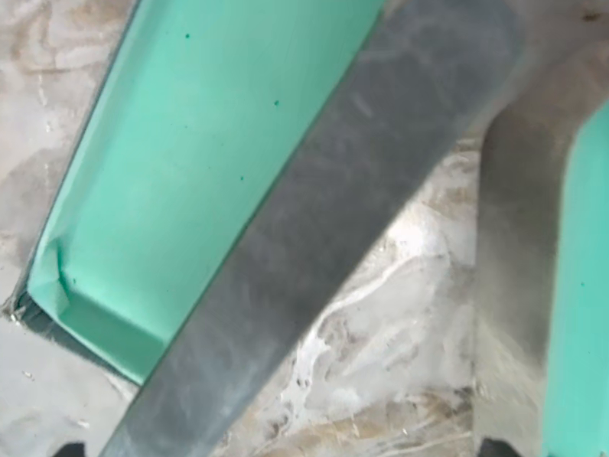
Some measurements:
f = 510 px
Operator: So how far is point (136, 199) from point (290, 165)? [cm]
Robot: 10.4
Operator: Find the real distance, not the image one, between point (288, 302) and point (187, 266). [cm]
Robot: 10.0
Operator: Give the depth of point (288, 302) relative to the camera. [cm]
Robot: 8.2
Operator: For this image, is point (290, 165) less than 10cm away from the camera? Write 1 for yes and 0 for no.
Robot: 1
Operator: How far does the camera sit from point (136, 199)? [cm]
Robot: 16.5
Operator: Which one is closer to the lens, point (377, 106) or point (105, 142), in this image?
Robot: point (377, 106)
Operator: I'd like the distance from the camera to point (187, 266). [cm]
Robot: 17.5
